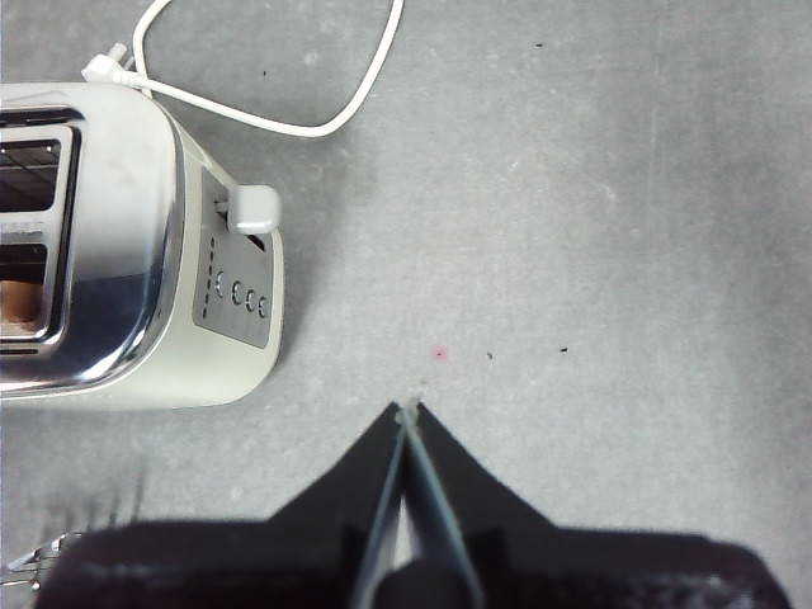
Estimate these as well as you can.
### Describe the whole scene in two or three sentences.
A cream and silver toaster lies on a grey surface at the left, with its white power cord and plug behind it. Dark gripper fingers reach in from the bottom edge, and part of a metal wire object shows in the bottom left corner. The right side of the surface is mostly bare, apart from a few small dark specks and a small red spot near the middle.

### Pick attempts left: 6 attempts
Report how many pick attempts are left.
6 attempts

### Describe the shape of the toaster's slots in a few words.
Rectangular with rounded corners

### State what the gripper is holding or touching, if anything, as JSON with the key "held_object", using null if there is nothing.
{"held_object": null}

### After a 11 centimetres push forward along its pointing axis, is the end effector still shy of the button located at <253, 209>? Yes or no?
yes

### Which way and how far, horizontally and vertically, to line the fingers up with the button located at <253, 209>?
left 8.6 centimetres; up 0.8 centimetres

